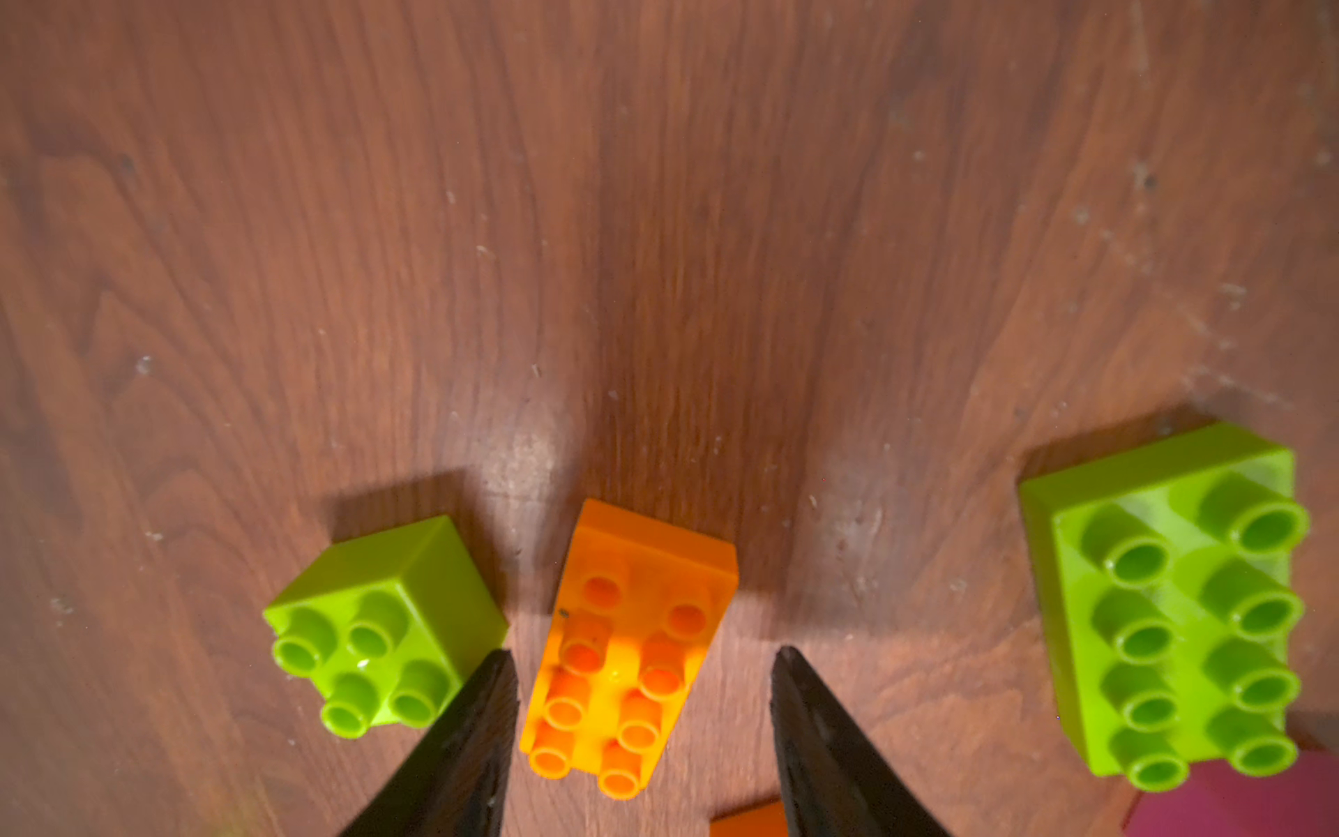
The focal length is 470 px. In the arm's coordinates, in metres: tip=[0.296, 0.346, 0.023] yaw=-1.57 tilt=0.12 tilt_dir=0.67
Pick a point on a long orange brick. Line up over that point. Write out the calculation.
Long orange brick: pixel (630, 652)
Spot straight below the gripper: (651, 678)
Error right in the picture ≈ -0.005 m
Error up in the picture ≈ 0.008 m
Picture right, in the arm's axes = (cos(yaw), sin(yaw)) = (cos(-1.57), sin(-1.57)) = (0.001, -1.000)
Picture up, in the arm's axes = (-sin(yaw), cos(yaw)) = (1.000, 0.001)
Move = error right × picture right + error up × picture up = -0.005 × (0.001, -1.000) + 0.008 × (1.000, 0.001) = (0.008, 0.005) m
Goal = tip + move = (0.296, 0.346) + (0.008, 0.005) = (0.304, 0.351) m
Length of the move = √(0.008² + 0.005²) = 0.009 m
Lined up already (within 0.02 m)? 0.009 < 0.02, so yes
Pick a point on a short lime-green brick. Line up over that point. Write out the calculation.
Short lime-green brick: pixel (385, 628)
Spot straight below the gripper: (651, 678)
Error right in the picture ≈ -0.046 m
Error up in the picture ≈ 0.019 m
Picture right, in the arm's axes = (cos(yaw), sin(yaw)) = (cos(-1.57), sin(-1.57)) = (0.001, -1.000)
Picture up, in the arm's axes = (-sin(yaw), cos(yaw)) = (1.000, 0.001)
Move = error right × picture right + error up × picture up = -0.046 × (0.001, -1.000) + 0.019 × (1.000, 0.001) = (0.019, 0.046) m
Goal = tip + move = (0.296, 0.346) + (0.019, 0.046) = (0.315, 0.392) m
Length of the move = √(0.019² + 0.046²) = 0.050 m
Lined up already (within 0.02 m)? 0.050 ≥ 0.02, so no
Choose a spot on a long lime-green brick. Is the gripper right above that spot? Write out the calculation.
Long lime-green brick: pixel (1174, 600)
Spot straight below the gripper: (651, 678)
Error right in the picture ≈ 0.087 m
Error up in the picture ≈ 0.026 m
Picture right, in the arm's axes = (cos(yaw), sin(yaw)) = (cos(-1.57), sin(-1.57)) = (0.001, -1.000)
Picture up, in the arm's axes = (-sin(yaw), cos(yaw)) = (1.000, 0.001)
Move = error right × picture right + error up × picture up = 0.087 × (0.001, -1.000) + 0.026 × (1.000, 0.001) = (0.026, -0.087) m
Goal = tip + move = (0.296, 0.346) + (0.026, -0.087) = (0.322, 0.259) m
Length of the move = √(0.026² + (-0.087)²) = 0.091 m
Lined up (within 0.02 m)? 0.091 ≥ 0.02, so no
